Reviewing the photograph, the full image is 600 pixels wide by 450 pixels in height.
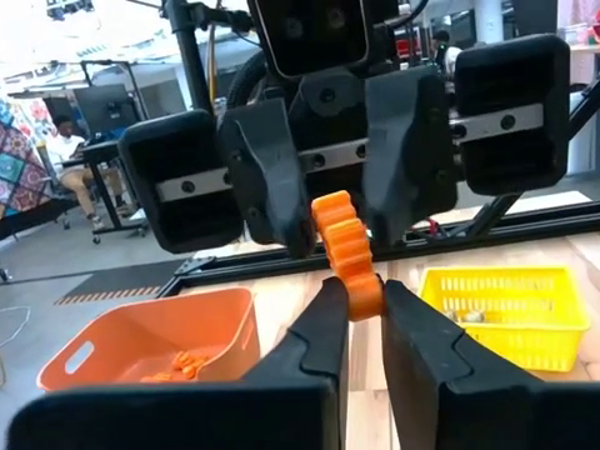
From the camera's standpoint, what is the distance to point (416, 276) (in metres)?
0.569

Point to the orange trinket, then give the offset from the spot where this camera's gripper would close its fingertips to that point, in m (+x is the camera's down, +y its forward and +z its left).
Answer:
(345, 254), offset (-0.012, -0.004, 0.006)

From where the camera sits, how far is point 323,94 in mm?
178

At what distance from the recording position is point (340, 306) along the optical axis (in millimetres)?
88

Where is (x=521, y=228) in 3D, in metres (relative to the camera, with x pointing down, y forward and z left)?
(0.005, 0.591, -0.337)

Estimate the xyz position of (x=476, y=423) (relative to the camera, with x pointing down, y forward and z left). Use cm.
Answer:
(2.6, 5.1, -2.3)

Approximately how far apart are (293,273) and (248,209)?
1.678 feet

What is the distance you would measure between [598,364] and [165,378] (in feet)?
1.455

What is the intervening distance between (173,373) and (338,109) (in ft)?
1.356

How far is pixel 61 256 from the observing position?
4.200 m

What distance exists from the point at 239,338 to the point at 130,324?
0.641ft

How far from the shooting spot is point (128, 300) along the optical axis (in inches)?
111.76

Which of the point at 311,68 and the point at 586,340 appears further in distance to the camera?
the point at 586,340

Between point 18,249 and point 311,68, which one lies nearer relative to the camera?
point 311,68

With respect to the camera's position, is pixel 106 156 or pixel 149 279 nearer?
pixel 149 279

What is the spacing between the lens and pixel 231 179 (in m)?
0.170

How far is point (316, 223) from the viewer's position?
0.383ft

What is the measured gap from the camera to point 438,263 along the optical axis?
59.2 cm
